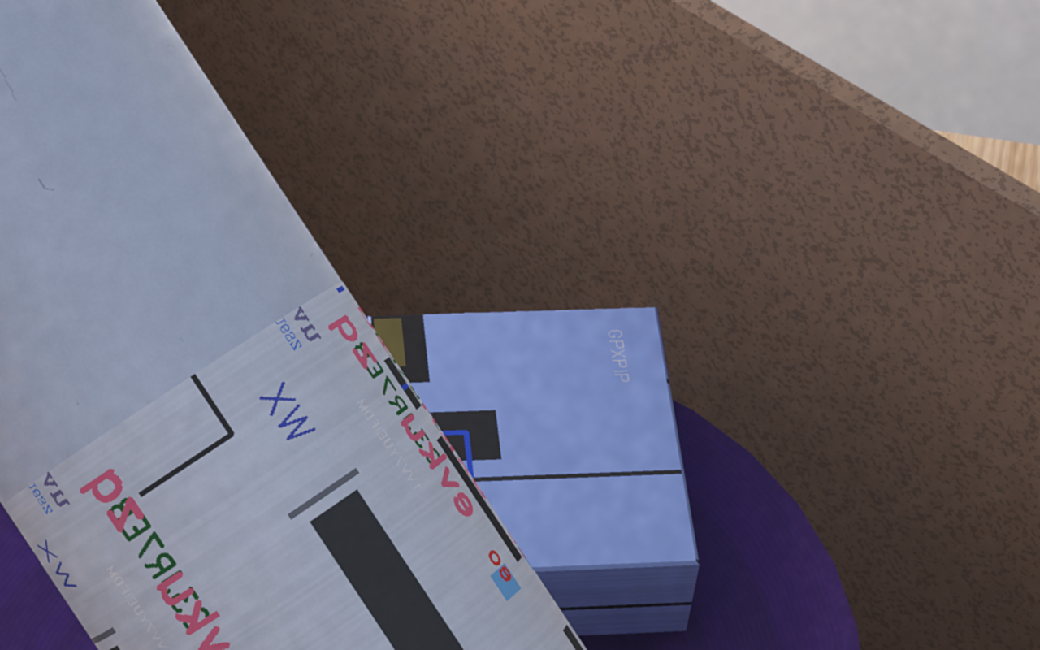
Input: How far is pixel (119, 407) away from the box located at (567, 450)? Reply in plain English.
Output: Measured in 3D, the distance from pixel (119, 407) to the box located at (567, 450) is 17.0 centimetres.
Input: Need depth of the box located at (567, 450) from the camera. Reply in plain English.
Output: From the viewpoint of this photo, the box located at (567, 450) is 76.9 centimetres away.
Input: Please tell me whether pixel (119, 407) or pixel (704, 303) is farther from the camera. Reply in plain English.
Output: In terms of distance to the camera, between pixel (119, 407) and pixel (704, 303) the larger belongs to pixel (704, 303).
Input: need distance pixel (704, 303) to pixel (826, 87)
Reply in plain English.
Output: The Euclidean distance from pixel (704, 303) to pixel (826, 87) measures 11.1 centimetres.
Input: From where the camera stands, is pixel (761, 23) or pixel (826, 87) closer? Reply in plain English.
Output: Measured from the camera, the closer of pixel (761, 23) and pixel (826, 87) is pixel (826, 87).
